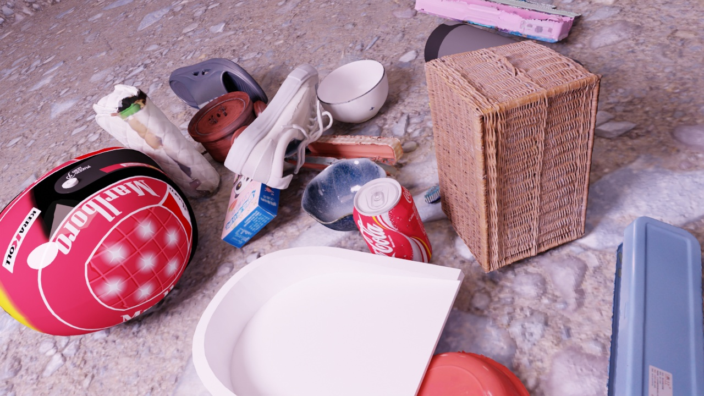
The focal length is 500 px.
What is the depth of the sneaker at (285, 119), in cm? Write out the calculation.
Edge pixels: (314, 67), (237, 174)
Real span parallel to the image plane ≈ 18.6 cm
Span in pixels = √((314 - 237)² + (174 - 67)²) = 132 px
Distance from the camera = focal length · real span / span in pixels = 500 · 18.6 / 132 = 70.5 cm
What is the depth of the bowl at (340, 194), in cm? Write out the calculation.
Edge pixels: (367, 158), (329, 228)
Real span parallel to the image plane ≈ 10.1 cm
Span in pixels = √((367 - 329)² + (228 - 158)²) = 80 px
Distance from the camera = focal length · real span / span in pixels = 500 · 10.1 / 80 = 63.1 cm
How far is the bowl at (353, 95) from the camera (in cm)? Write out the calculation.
Edge pixels: (317, 91), (388, 91)
Real span parallel to the image plane ≈ 11.2 cm
Span in pixels = 388 - 317 = 71 px
Distance from the camera = focal length · real span / span in pixels = 500 · 11.2 / 71 = 78.9 cm
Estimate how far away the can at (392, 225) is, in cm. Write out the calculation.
Edge pixels: (381, 178), (415, 261)
Real span parallel to the image plane ≈ 9.6 cm
Span in pixels = √((415 - 381)² + (261 - 178)²) = 90 px
Distance from the camera = focal length · real span / span in pixels = 500 · 9.6 / 90 = 53.3 cm
